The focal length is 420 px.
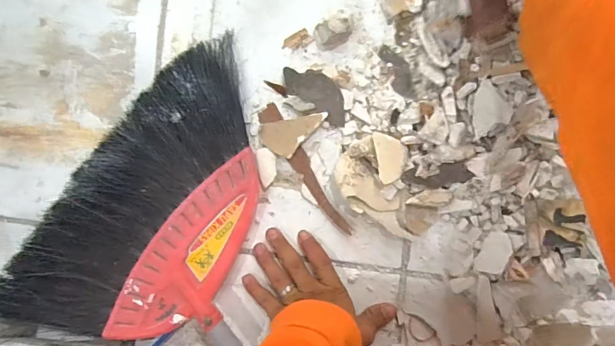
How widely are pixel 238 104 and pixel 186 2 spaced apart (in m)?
0.143

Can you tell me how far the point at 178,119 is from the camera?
1.466ft

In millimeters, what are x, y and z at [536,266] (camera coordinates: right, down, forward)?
(226, 92, 410)

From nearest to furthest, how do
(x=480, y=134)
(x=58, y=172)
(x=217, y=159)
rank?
(x=480, y=134) < (x=217, y=159) < (x=58, y=172)

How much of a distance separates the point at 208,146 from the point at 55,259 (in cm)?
20.0

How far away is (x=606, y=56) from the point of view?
251 millimetres

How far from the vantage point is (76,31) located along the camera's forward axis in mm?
500

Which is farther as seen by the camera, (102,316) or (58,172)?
(58,172)

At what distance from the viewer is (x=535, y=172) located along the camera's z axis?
1.353ft

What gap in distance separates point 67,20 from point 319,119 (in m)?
0.335

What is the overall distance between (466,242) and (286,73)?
263mm

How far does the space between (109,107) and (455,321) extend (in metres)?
0.454

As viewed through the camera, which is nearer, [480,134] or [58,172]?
[480,134]

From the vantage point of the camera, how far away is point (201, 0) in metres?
0.480

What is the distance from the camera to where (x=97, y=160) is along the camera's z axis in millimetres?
455

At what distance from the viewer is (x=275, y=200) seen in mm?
463

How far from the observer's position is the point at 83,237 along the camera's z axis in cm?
44.1

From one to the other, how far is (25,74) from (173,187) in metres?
0.249

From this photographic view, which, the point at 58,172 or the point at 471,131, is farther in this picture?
the point at 58,172

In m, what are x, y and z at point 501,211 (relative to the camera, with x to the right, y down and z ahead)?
(0.200, 0.039, 0.426)

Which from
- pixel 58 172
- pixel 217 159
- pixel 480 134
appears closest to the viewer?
pixel 480 134

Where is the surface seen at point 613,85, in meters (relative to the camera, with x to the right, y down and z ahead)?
(0.180, -0.052, 0.244)

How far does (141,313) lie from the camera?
436 mm
